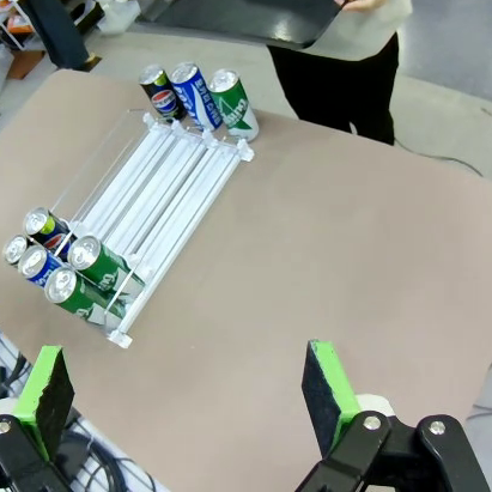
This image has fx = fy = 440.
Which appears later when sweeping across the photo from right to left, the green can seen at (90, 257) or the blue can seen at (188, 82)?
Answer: the green can
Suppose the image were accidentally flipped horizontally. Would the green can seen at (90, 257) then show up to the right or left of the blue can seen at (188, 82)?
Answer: right
